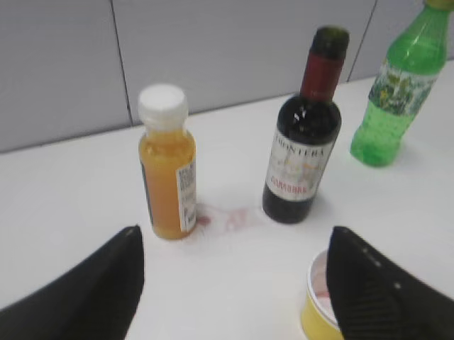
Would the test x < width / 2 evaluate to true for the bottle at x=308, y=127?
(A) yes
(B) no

B

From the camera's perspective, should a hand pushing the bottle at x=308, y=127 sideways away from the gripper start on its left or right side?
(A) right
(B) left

B

